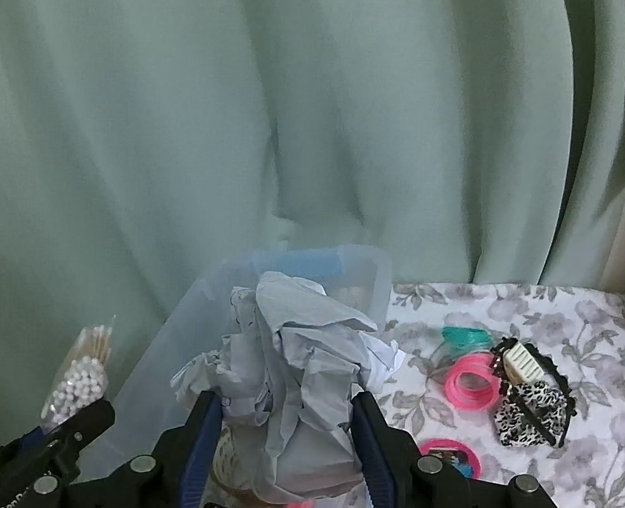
- Does the point at 565,412 fall at a range of less than 8 inches from the camera? True or false?
= False
- Which has more distance from the camera: the point at 225,75 or the point at 291,222?
= point at 291,222
- How much farther away does the point at 255,217 sit than the point at 80,279? (Unit: inches)
= 7.3
- So how far is the point at 291,222 from the point at 565,412? (Unit: inches)
= 18.1
